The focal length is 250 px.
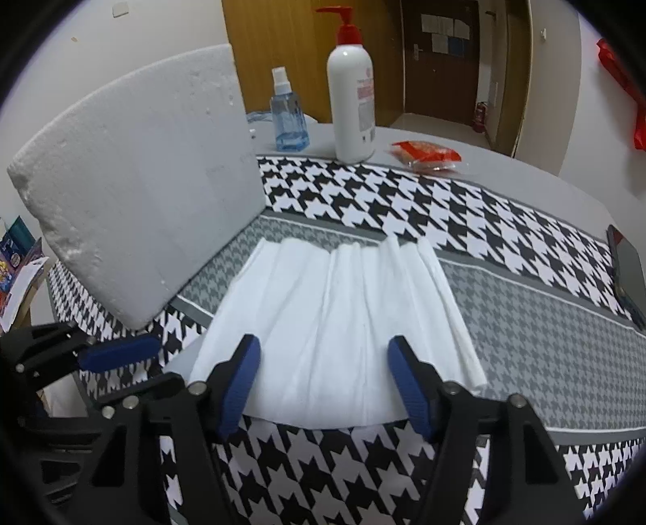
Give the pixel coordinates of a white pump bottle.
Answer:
(350, 97)

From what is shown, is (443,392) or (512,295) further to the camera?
(512,295)

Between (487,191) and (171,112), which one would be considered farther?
(487,191)

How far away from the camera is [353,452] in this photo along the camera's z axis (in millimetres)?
98

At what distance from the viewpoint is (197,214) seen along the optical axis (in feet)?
0.539

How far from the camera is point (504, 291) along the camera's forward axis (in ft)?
0.472

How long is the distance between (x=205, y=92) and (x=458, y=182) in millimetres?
258

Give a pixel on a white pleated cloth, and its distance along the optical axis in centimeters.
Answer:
(343, 319), 13.8 centimeters

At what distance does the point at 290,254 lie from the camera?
6.74 inches

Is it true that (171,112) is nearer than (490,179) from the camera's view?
Yes

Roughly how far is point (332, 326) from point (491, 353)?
0.099 m

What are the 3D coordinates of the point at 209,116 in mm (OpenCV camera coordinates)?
(-80, -111, 134)

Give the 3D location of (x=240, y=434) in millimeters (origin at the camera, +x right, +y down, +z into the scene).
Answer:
(-45, 86, 107)

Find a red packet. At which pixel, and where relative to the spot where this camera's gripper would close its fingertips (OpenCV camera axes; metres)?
(426,156), offset (0.113, -0.168, 0.106)

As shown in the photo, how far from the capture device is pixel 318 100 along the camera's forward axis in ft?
3.726

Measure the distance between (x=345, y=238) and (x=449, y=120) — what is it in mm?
3790

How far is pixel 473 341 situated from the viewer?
125mm

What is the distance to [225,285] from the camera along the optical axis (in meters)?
0.176

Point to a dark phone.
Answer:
[628,275]

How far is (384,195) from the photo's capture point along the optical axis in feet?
0.744

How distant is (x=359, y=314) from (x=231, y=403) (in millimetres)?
87

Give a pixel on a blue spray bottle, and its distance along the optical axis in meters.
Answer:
(288, 117), 0.292 meters
